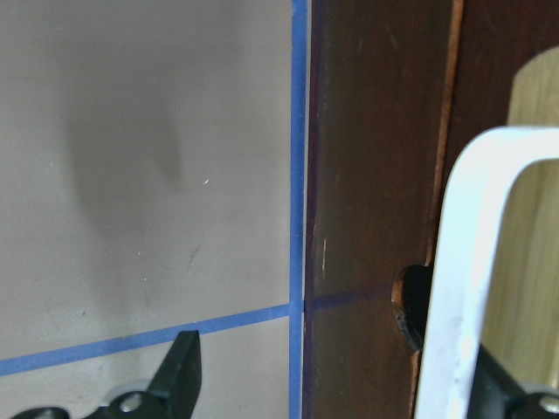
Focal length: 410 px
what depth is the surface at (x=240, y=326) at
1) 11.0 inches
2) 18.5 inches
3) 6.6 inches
1

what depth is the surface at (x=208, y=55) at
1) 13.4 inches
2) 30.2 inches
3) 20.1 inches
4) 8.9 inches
4

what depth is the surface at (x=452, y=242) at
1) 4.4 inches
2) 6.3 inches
1

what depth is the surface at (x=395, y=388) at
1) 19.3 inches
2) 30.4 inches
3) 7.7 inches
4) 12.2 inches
3

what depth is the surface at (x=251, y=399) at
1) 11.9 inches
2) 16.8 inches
1

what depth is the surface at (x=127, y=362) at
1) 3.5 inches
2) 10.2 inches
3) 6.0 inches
2

